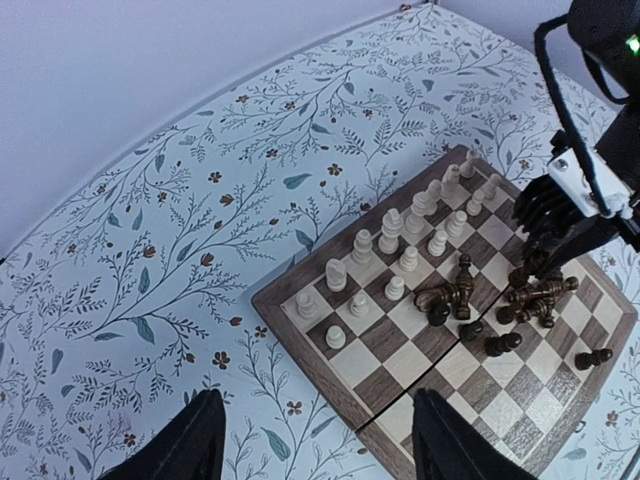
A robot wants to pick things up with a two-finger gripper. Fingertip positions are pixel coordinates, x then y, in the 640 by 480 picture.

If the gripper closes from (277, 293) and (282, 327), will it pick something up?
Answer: No

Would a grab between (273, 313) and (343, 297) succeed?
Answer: No

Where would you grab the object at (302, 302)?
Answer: [[289, 302], [325, 312]]

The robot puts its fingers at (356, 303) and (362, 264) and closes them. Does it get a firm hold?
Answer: No

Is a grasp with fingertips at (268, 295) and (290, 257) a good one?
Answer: No

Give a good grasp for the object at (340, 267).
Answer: [[314, 282], [358, 280]]

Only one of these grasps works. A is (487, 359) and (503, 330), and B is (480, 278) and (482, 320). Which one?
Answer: A

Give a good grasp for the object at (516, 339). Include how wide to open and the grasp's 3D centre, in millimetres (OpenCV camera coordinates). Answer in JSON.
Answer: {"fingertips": [[477, 365], [516, 327]], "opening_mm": 49, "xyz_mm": [146, 90, 240]}

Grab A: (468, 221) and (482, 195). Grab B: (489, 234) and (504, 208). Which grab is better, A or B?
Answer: A

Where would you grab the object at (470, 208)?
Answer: [[467, 195], [482, 216]]

